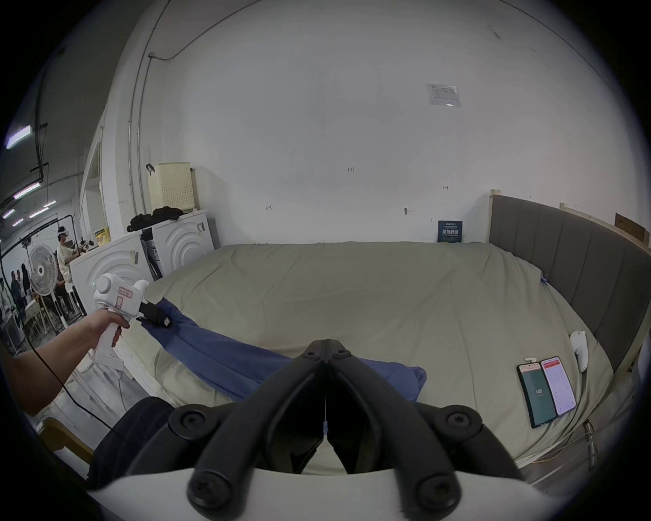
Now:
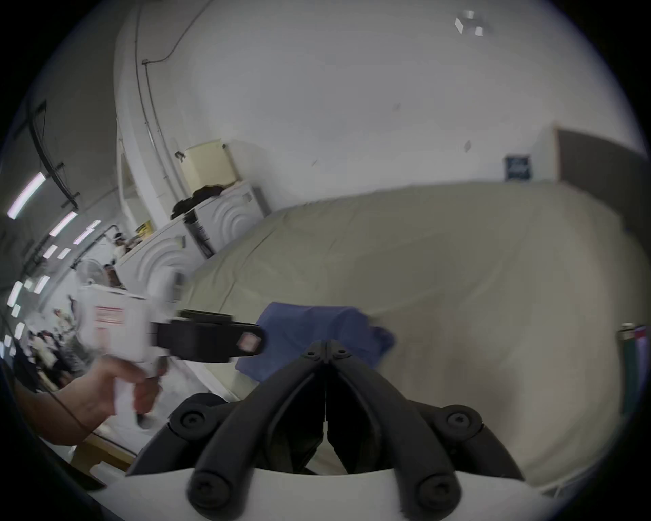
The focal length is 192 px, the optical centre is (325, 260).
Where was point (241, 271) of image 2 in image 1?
[189, 299]
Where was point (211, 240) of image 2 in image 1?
[161, 263]
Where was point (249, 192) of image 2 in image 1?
[203, 222]
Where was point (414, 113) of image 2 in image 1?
[364, 178]
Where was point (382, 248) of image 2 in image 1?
[311, 296]
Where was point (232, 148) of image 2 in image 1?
[198, 174]
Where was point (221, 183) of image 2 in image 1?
[180, 207]
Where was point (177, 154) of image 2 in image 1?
[148, 165]
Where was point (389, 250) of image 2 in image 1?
[316, 299]
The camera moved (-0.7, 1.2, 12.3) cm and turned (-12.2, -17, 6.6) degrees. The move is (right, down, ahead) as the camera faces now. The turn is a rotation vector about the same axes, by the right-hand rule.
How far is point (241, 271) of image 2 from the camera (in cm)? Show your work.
Same point in image 1: (189, 299)
Lens distortion: too large to triangulate
Depth by eye ≈ 71.7 cm
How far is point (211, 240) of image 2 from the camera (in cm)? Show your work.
Same point in image 1: (161, 263)
Lens distortion: too large to triangulate
Depth by eye ≈ 119.3 cm
